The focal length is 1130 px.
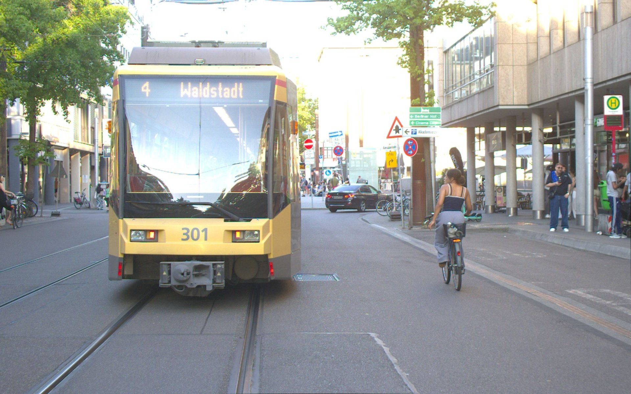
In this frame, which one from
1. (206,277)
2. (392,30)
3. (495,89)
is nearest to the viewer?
(206,277)

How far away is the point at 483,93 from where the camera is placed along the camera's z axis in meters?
43.3

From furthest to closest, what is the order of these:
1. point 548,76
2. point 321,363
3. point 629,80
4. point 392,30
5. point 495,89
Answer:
1. point 495,89
2. point 548,76
3. point 392,30
4. point 629,80
5. point 321,363

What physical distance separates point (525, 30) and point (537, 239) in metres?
11.6

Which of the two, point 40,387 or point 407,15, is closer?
point 40,387

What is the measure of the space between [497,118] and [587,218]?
39.0 ft

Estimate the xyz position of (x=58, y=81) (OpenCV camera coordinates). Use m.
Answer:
(-10.03, -4.36, 44.20)

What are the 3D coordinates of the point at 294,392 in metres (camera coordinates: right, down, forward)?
(-0.13, 1.45, 8.20)

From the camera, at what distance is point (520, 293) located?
16.0 meters

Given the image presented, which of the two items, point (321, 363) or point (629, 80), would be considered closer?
point (321, 363)

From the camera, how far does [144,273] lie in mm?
14036

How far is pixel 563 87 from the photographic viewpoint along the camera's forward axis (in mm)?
34604

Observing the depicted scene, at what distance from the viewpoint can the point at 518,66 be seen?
38.2 meters

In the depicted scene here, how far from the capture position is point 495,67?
41982 millimetres

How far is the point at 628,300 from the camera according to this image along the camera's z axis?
14857mm

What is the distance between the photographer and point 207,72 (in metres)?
13.7

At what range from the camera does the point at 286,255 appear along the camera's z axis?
13.6m

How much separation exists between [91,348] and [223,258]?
108 inches

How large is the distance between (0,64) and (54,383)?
30992mm

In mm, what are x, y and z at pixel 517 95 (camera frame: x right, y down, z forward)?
(6916, -3290, 38230)

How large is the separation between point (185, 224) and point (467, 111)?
3442 cm

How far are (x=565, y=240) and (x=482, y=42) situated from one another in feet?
61.8
